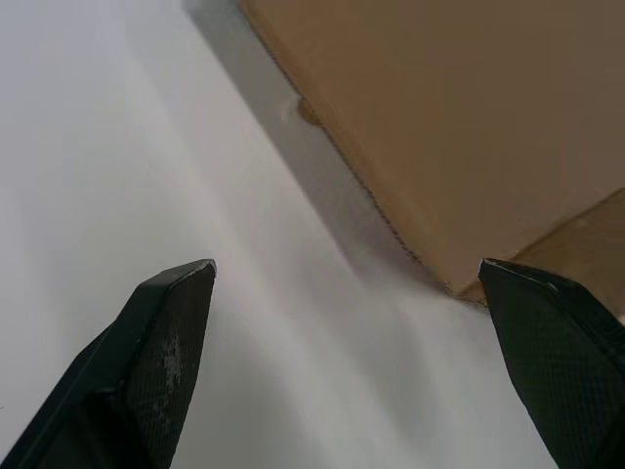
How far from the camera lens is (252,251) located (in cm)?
14.5

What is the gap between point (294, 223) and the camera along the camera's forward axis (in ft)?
0.495

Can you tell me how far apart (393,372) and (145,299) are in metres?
0.093

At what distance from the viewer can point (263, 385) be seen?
12.8cm

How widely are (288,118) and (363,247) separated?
0.067 m

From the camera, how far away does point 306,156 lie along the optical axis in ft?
0.532

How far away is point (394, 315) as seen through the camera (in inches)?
5.52

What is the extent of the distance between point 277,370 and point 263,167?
0.080m

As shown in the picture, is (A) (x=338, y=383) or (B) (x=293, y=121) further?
(B) (x=293, y=121)

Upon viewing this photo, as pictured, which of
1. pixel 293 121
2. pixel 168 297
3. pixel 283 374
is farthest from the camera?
pixel 293 121

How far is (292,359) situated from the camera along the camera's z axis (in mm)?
132

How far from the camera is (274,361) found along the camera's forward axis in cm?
13.1

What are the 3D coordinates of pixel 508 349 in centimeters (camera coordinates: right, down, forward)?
(4.4, 2.6, 8.7)

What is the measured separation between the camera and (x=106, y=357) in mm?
59

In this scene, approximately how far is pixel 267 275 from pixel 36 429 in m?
0.092

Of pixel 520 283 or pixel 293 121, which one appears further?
pixel 293 121

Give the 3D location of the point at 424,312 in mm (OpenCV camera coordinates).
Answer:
(40, 28, 141)

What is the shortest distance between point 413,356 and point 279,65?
140 millimetres

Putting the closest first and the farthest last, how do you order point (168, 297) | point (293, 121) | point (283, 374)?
1. point (168, 297)
2. point (283, 374)
3. point (293, 121)

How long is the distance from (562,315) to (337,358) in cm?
8.0

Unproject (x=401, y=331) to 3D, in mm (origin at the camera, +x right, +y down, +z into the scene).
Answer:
(31, 34, 138)

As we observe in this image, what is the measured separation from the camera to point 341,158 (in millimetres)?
162

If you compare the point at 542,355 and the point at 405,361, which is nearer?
the point at 542,355
